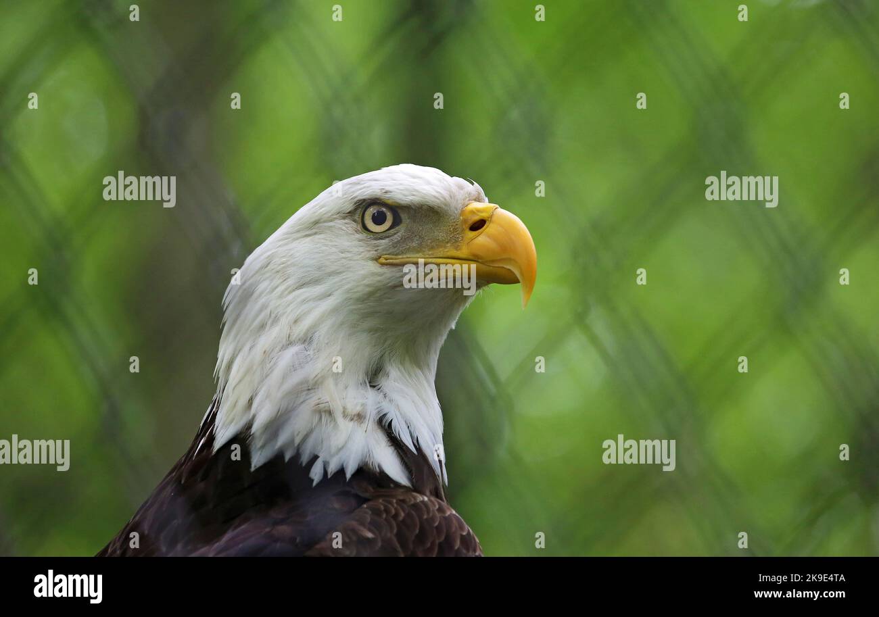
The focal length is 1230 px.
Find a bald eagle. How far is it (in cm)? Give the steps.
Position in the image: (337, 379)
Endpoints: (236, 555), (454, 178)
Apparent span = sqrt((454 - 236)^2 + (555 - 178)^2) = 435 px
True span: about 20.0 cm
Distance = focal length * true span / apparent span = 1230 * 20.0 / 435 = 56.6 cm
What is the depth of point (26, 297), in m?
0.65
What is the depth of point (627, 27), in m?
0.71
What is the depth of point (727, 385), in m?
0.74
